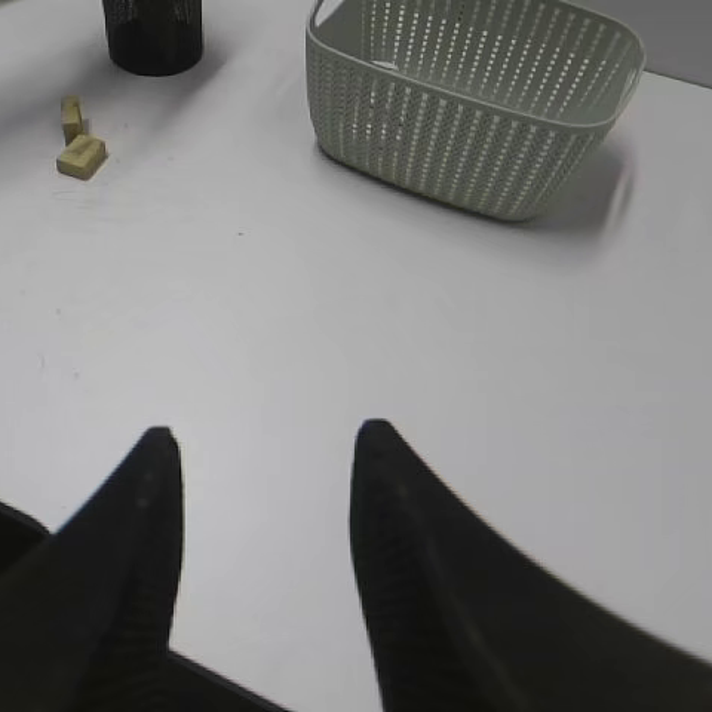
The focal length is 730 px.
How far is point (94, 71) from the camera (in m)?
0.586
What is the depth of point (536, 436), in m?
0.391
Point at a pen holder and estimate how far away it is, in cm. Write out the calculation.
Pixel: (155, 31)
Opposite edges: (107, 38), (202, 38)
Span in pixels = 202 − 107 = 95 px
Physical span ≈ 7.5 cm
Distance = focal length × physical span / span in pixels = 730 × 7.5 / 95 = 57.6 cm
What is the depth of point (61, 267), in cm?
45.1
